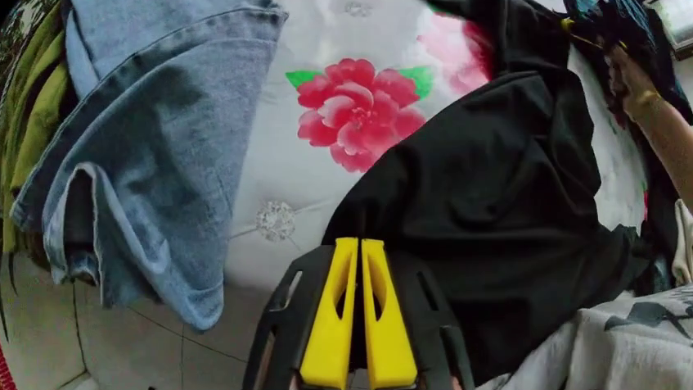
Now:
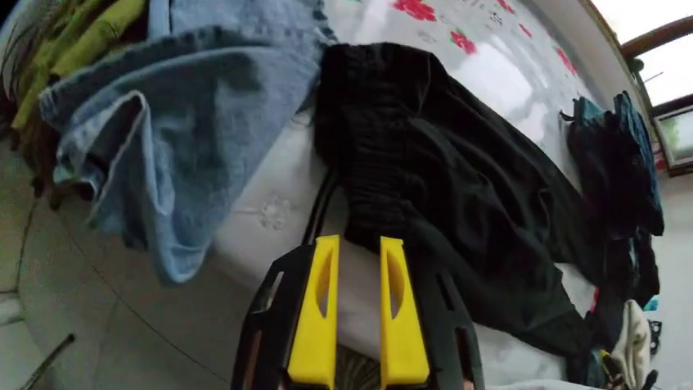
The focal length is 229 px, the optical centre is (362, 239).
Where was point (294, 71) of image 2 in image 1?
[234, 58]
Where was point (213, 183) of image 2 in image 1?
[196, 216]
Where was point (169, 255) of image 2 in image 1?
[188, 305]
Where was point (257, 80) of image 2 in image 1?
[194, 88]
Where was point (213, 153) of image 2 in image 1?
[184, 186]
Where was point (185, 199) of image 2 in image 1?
[179, 243]
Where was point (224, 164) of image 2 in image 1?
[198, 193]
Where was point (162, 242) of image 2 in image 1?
[174, 298]
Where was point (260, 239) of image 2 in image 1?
[272, 255]
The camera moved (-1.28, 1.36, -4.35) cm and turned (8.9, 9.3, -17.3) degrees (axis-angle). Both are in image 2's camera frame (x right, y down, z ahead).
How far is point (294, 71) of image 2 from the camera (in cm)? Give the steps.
Same point in image 1: (234, 58)
Lens distortion: too large to triangulate
Depth by eye ≈ 18.3 cm
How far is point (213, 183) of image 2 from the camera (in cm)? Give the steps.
Same point in image 1: (196, 216)
Lens distortion: too large to triangulate
Depth by eye ≈ 18.5 cm
